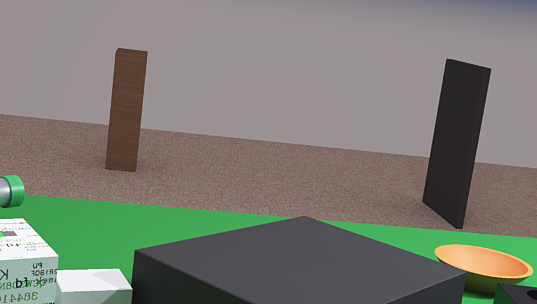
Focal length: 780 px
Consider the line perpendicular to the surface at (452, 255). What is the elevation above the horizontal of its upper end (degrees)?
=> ~43 degrees
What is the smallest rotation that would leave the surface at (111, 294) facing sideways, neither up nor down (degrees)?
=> ~0 degrees
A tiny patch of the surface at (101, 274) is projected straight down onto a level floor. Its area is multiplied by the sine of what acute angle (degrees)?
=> ~90 degrees
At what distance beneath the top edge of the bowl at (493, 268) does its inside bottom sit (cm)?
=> ~2.1 cm
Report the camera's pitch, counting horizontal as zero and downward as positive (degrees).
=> ~11 degrees
